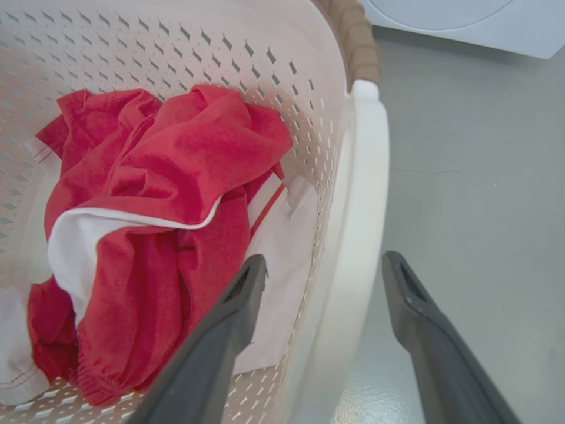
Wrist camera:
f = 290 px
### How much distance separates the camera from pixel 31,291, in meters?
Somewhere near 0.165 meters.

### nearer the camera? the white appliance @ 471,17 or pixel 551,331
Pixel 551,331.

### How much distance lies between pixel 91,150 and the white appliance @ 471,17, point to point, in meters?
Roughly 0.304 meters.

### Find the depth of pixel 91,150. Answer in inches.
Pixel 91,150 sits about 8.9 inches away.

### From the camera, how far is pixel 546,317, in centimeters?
Maybe 18.8 centimeters.

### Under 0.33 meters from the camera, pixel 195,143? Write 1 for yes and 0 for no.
1

